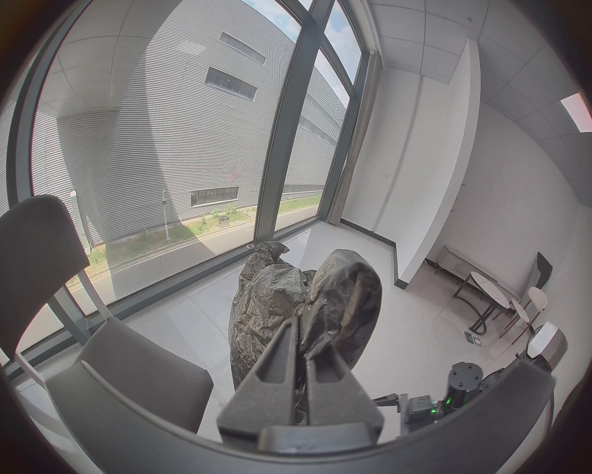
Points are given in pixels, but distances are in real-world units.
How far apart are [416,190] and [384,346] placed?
7.553ft

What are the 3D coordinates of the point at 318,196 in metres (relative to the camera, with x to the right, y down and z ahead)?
(0.360, -0.631, 2.400)

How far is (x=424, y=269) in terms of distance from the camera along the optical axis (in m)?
2.040

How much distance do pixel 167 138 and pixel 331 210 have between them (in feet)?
7.805

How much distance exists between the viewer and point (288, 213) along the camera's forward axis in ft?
6.004

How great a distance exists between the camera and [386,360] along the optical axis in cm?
76.1

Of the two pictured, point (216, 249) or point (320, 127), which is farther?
point (320, 127)

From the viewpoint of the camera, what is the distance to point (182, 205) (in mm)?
791

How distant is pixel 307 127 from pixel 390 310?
72.39 inches

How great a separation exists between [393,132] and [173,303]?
10.653 feet

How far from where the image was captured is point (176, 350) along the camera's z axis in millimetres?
563

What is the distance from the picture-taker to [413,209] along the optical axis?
7.067 ft

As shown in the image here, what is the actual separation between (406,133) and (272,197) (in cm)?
234.0

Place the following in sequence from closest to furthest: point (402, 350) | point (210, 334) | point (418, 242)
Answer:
point (210, 334)
point (402, 350)
point (418, 242)

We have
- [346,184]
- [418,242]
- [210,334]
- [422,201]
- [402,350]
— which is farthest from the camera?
[346,184]

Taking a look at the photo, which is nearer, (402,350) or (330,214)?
(402,350)

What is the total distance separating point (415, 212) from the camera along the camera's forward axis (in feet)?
6.398

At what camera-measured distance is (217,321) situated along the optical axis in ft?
2.593

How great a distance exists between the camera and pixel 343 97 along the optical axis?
1.659 meters

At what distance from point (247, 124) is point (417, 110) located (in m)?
2.581

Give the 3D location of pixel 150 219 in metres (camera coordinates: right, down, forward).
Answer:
(-0.745, -0.095, 0.648)

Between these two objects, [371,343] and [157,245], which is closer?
[157,245]

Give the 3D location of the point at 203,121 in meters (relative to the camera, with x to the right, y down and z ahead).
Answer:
(-0.487, -0.616, 0.658)
